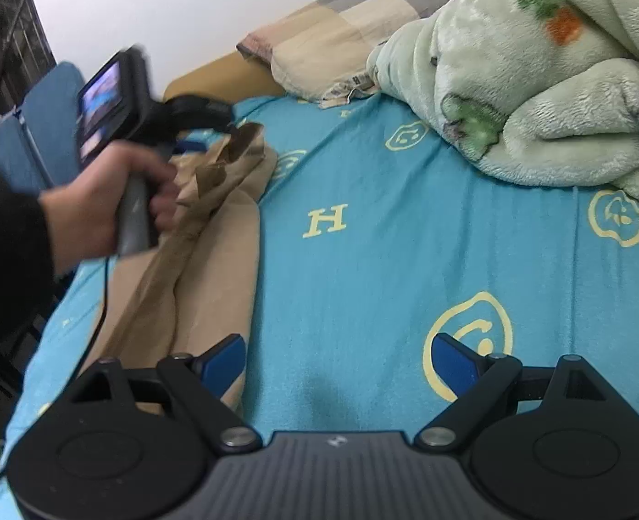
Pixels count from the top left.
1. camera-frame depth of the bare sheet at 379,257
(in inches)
11 inches
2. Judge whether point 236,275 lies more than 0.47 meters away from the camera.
Nope
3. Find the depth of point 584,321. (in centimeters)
17 centimeters
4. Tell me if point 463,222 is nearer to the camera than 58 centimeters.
Yep
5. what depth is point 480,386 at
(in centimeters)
7 centimeters
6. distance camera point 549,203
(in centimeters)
25 centimeters
